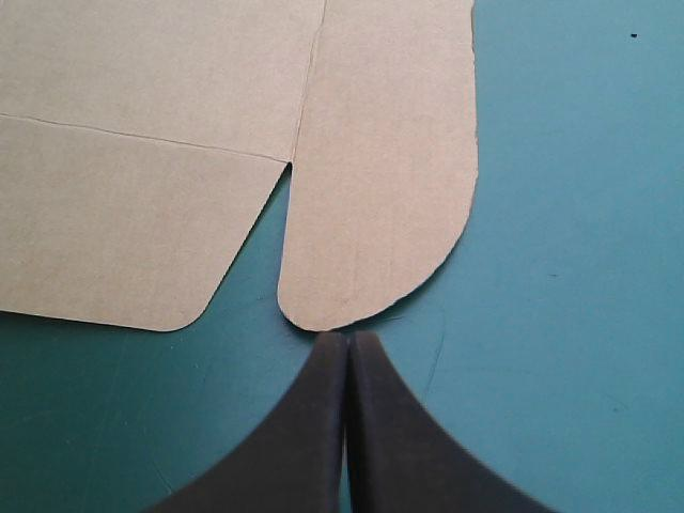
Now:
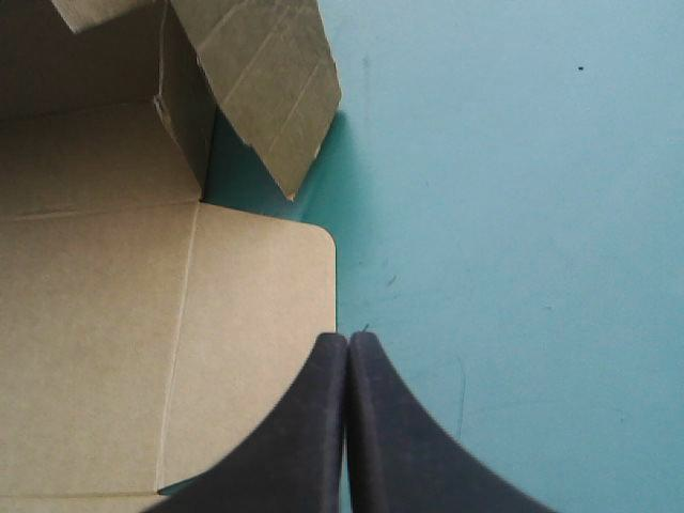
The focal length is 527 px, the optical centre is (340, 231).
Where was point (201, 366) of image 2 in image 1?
[139, 260]
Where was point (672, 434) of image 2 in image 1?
[668, 436]
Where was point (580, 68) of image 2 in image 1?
[631, 36]
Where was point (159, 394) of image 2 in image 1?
[82, 282]
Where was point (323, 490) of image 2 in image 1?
on the gripper
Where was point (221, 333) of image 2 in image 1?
[171, 229]
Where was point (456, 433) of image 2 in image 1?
[424, 390]
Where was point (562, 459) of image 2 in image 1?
[540, 440]
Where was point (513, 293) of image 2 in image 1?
[517, 250]
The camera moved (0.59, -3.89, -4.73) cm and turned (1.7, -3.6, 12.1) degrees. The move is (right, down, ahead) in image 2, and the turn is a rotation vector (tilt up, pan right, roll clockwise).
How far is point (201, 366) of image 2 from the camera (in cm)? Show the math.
In image 1: (139, 260)
Lens distortion: small
Without the rotation = (139, 260) rotated by (-1.7, 3.6, -12.1) degrees = (187, 312)
Parallax in y = 312 - 366 = -54 px
Pixels from centre = 312 - 231 = 81 px
Depth = (focal length * move down - pixels from centre * move ahead) / parallax = (527 * (-3.89) - 81 * (-4.73)) / (-54) = (-2050.03 - (-383.13)) / (-54) = -1666.9 / (-54) = 30.9 cm
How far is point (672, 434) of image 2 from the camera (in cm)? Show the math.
In image 1: (668, 436)
Lens distortion: small
Without the rotation = (668, 436) rotated by (-1.7, 3.6, -12.1) degrees = (760, 382)
Parallax in x = 760 - 672 = 88 px
Pixels from centre = 760 - 340 = 420 px
Depth = (focal length * move right - pixels from centre * move ahead) / parallax = (527 * 0.59 - 420 * (-4.73)) / 88 = (310.93 - (-1986.6)) / 88 = 2297.53 / 88 = 26.1 cm
